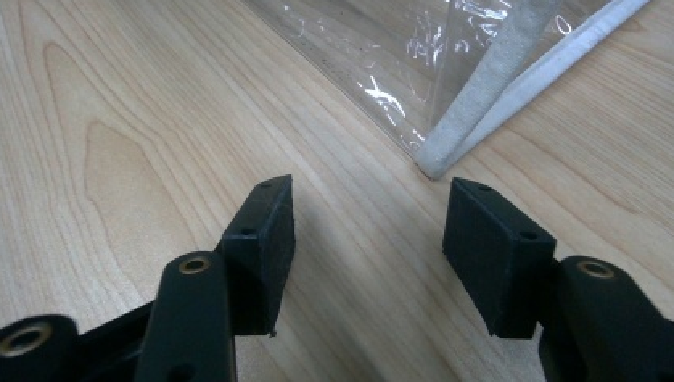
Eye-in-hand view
In camera coordinates, the light wooden tabletop at pixel (116, 118) has a depth of 5.3 in.
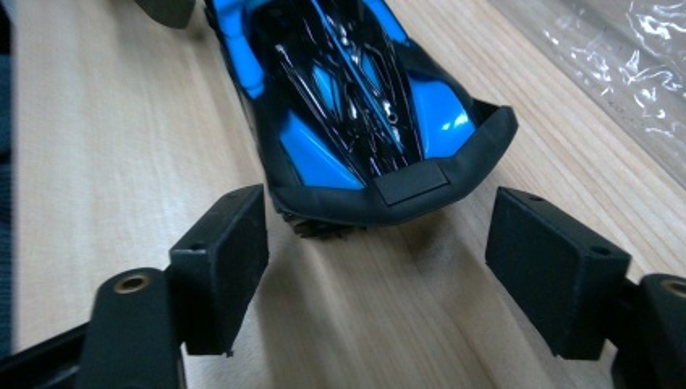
In camera coordinates, the car at pixel (437, 120) has a depth of 3.3 in.
